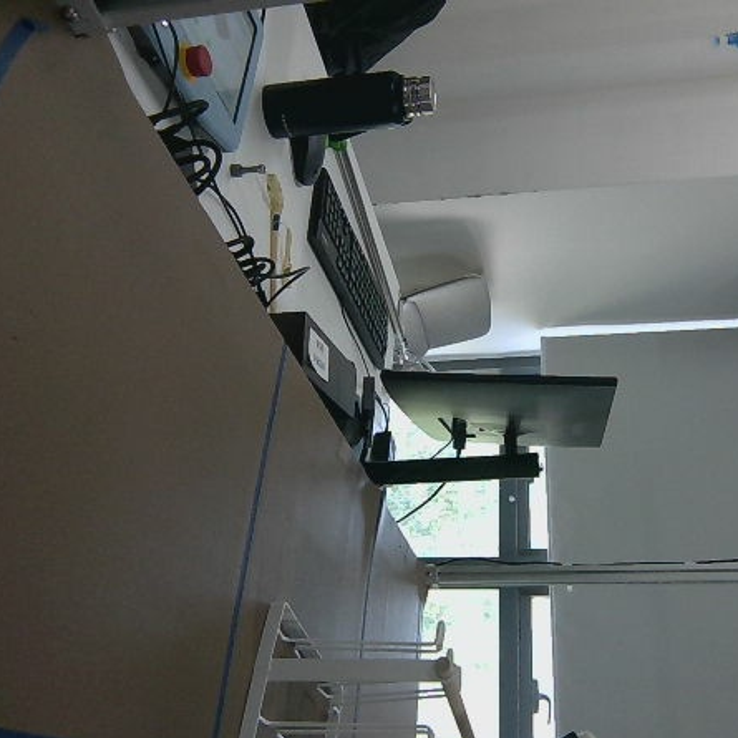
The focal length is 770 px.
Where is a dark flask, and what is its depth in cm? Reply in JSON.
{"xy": [350, 103], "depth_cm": 101.0}
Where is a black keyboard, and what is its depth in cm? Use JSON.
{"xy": [332, 239], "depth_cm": 124.9}
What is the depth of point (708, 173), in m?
2.238
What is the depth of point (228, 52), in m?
0.852
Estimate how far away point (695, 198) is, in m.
2.309
